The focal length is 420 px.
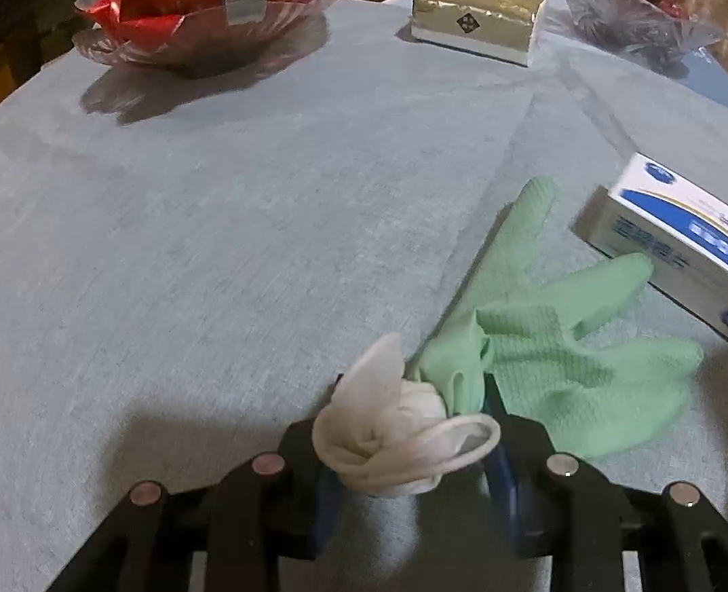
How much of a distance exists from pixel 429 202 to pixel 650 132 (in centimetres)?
21.3

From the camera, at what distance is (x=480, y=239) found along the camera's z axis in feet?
0.59

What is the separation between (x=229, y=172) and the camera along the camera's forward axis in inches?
8.47

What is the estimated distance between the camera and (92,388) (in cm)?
13.7

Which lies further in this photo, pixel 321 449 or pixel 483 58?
pixel 483 58

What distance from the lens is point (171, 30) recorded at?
20.3 centimetres

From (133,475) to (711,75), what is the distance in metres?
0.80

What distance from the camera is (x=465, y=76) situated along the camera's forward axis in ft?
0.95

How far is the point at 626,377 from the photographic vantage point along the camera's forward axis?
0.12 meters

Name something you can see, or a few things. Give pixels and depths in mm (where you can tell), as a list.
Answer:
- carton (691, 241): 136 mm
- red packet (209, 1): 205 mm
- round table (176, 248): 181 mm
- glass fruit bowl (637, 10)
- gold tissue box (481, 17): 298 mm
- green rubber glove (556, 358): 126 mm

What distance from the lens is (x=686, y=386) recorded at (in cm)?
12.2

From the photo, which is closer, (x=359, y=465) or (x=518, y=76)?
(x=359, y=465)

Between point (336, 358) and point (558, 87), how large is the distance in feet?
0.96

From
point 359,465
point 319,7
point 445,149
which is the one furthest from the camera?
point 319,7

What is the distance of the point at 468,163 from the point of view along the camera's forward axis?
21.5 cm

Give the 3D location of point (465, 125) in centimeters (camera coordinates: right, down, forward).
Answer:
(6.2, -10.8, 24.1)

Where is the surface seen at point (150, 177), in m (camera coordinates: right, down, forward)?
(-0.128, -0.068, 0.218)

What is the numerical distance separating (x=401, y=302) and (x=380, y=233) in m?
0.04
